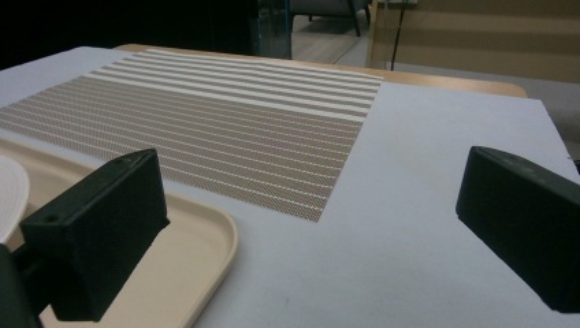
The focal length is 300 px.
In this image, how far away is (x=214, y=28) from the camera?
4.647ft

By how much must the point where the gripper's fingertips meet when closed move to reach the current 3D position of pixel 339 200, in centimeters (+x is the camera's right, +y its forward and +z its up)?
(3.0, 11.9, -2.2)

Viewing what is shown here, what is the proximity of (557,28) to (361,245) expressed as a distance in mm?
1516

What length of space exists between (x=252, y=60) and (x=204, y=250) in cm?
38.8

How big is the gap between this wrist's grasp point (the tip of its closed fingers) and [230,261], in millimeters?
94

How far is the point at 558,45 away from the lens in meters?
1.19

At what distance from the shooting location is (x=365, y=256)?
7.47 inches

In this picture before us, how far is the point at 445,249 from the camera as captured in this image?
19.1 centimetres

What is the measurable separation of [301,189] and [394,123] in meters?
0.14

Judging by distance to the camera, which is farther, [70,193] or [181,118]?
[181,118]

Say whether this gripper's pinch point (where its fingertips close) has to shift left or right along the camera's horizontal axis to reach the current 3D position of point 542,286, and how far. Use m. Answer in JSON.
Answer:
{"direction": "right", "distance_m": 0.048}

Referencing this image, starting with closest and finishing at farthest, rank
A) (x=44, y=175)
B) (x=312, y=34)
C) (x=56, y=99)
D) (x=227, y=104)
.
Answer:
(x=44, y=175) < (x=227, y=104) < (x=56, y=99) < (x=312, y=34)

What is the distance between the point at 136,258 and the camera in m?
0.08

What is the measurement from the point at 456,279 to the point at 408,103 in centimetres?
23.6

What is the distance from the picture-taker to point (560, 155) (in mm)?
264

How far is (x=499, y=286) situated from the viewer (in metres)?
0.17

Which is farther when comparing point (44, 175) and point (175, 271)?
point (44, 175)

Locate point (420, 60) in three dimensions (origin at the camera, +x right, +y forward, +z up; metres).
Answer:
(0.624, 1.409, 0.491)

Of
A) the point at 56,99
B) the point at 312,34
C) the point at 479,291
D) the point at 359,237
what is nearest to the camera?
the point at 479,291

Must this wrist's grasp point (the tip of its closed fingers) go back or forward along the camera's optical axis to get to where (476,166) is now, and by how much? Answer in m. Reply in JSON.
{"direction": "back", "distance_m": 0.027}

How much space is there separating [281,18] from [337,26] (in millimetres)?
1823

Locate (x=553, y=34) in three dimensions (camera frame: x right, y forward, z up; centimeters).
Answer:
(105.3, 118.2, 51.6)

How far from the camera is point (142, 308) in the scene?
0.545ft

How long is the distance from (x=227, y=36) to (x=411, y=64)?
36.44 inches

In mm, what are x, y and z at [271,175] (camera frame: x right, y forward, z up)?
(-16, 258, -10)

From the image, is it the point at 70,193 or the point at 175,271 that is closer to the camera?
the point at 70,193

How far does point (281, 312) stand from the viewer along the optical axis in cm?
16.4
